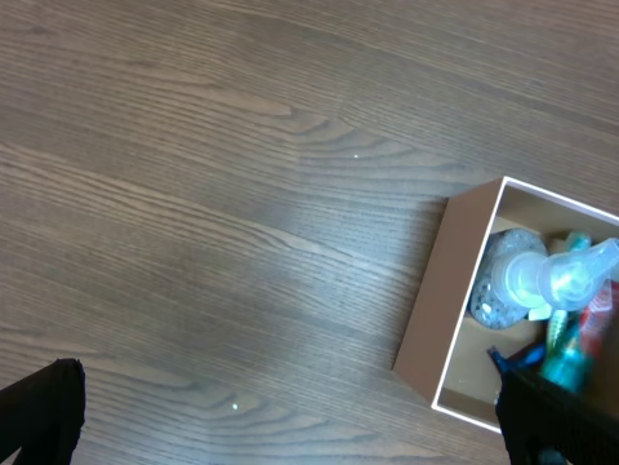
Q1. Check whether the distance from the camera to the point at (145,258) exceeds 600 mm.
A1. nope

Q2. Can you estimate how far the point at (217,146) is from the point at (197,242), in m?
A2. Around 0.097 m.

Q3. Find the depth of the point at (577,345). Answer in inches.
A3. Estimated at 16.3 in.

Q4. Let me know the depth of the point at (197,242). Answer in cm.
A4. 40.4 cm or so.

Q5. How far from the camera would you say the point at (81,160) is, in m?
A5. Depth: 0.400 m.

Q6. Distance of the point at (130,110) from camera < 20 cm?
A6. nope

